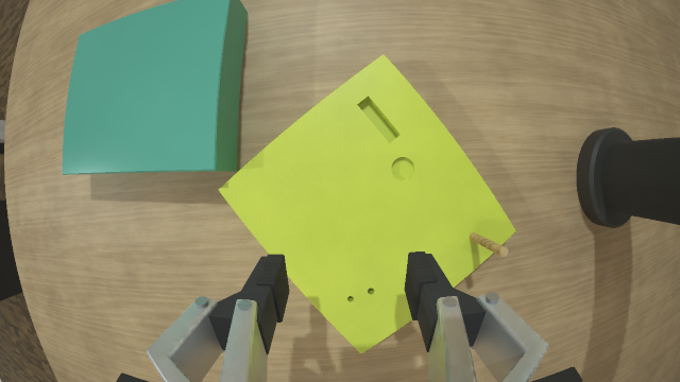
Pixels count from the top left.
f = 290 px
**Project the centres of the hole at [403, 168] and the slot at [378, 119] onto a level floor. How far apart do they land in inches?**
1.3 inches

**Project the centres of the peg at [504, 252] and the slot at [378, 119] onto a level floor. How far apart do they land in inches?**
3.9 inches

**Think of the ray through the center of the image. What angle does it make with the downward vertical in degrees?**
3 degrees

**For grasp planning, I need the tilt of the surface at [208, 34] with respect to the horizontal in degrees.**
0 degrees

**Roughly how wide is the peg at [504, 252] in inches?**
0.2 inches

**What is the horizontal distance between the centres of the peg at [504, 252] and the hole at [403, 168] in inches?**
2.6 inches

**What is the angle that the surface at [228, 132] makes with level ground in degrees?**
90 degrees

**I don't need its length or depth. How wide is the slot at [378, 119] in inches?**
0.4 inches

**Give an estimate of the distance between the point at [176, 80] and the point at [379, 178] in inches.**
5.7 inches

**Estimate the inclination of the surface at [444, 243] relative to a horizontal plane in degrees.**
0 degrees

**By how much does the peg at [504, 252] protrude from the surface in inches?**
1.7 inches

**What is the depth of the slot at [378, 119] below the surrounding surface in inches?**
0.3 inches

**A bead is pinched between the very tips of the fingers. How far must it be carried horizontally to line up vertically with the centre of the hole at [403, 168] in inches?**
2.2 inches

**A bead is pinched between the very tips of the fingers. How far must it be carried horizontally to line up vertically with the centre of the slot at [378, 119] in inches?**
3.0 inches

